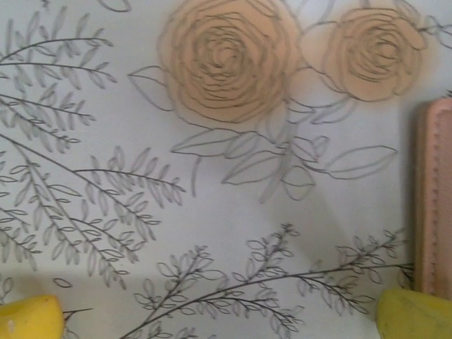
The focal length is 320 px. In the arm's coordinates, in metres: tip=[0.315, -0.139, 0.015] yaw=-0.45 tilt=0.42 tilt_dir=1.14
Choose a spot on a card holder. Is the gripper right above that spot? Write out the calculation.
Card holder: at (445, 200)
Going straight down, the gripper lands at: (218, 305)
Gap right in the image ≈ 0.064 m
Gap up in the image ≈ 0.031 m
Image right, in the arm's axes = (cos(yaw), sin(yaw)) = (cos(-0.45), sin(-0.45)) = (0.900, -0.435)
Image up, in the arm's axes = (-sin(yaw), cos(yaw)) = (0.435, 0.900)
Move = gap right × image right + gap up × image up = 0.064 × (0.900, -0.435) + 0.031 × (0.435, 0.900) = (0.071, 0.000) m
New position = tip + move = (0.315, -0.139) + (0.071, 0.000) = (0.386, -0.139) m
Distance to move = √(0.071² + 0.000²) = 0.071 m
Lined up (within 0.02 m)? 0.071 ≥ 0.02, so no
